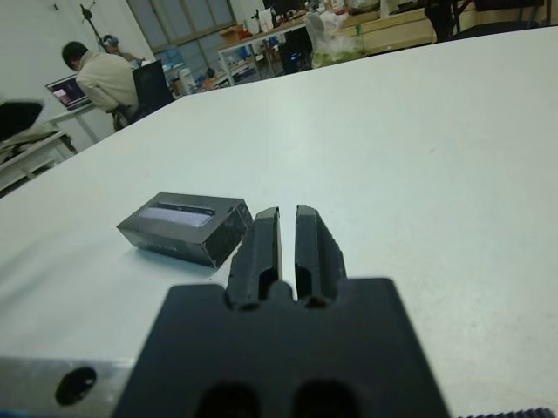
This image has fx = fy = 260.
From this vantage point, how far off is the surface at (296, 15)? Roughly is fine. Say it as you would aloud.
two hundred ninety-six centimetres
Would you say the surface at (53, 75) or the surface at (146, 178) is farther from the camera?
the surface at (53, 75)
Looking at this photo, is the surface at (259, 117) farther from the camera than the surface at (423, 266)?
yes
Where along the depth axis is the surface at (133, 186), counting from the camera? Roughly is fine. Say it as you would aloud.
thirty-eight centimetres
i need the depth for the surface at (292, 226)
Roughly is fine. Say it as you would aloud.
twenty centimetres
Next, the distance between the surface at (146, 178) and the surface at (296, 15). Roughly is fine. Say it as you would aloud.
three hundred forty-eight centimetres
